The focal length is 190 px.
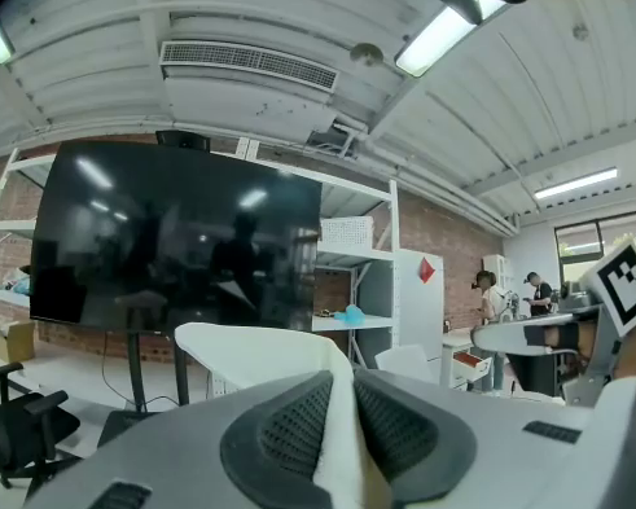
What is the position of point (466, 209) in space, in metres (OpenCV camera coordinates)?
(2.178, -0.743, 2.414)

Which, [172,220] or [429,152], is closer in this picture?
[172,220]

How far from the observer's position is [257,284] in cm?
73.3

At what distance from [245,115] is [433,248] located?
2.48 metres

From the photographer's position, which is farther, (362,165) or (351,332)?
(362,165)

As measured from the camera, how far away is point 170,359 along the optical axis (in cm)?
115.9

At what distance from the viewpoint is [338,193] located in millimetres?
1292

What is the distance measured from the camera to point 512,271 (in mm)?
2763

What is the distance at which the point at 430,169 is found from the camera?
2.33 metres

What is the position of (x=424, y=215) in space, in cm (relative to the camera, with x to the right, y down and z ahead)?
(137.3, -54.3, 233.4)

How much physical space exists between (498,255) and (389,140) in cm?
262.9

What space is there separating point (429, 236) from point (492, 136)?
1.43 meters

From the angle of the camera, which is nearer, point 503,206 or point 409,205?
point 409,205

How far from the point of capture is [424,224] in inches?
90.48

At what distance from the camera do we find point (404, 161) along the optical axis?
1.74 m

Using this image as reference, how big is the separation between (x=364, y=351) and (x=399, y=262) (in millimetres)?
815

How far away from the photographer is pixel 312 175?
108.4 centimetres

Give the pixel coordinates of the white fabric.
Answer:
[342, 452]
